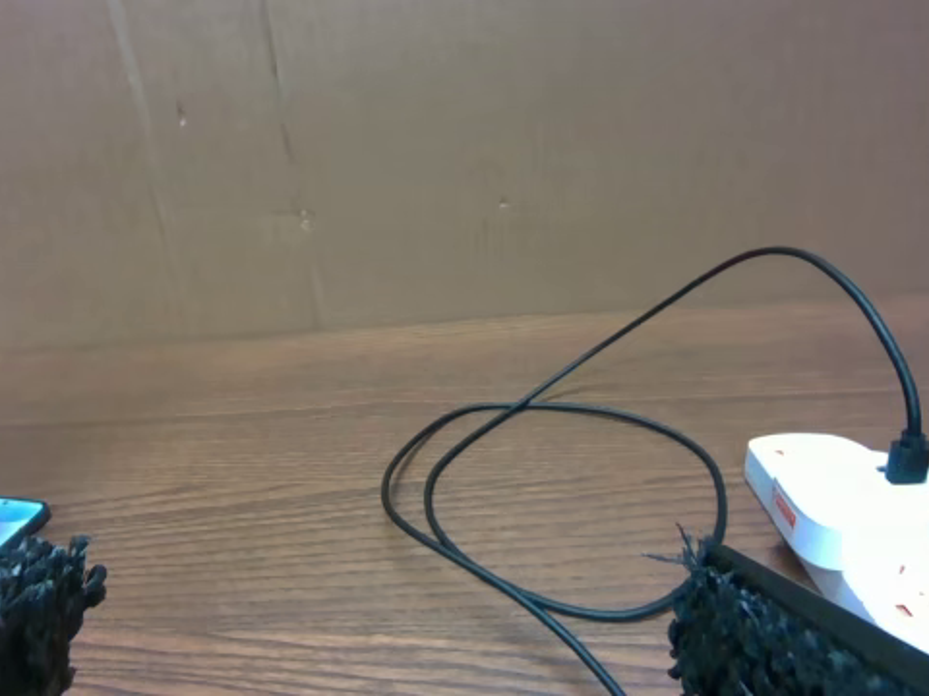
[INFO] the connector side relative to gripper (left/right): right
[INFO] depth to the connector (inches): 11
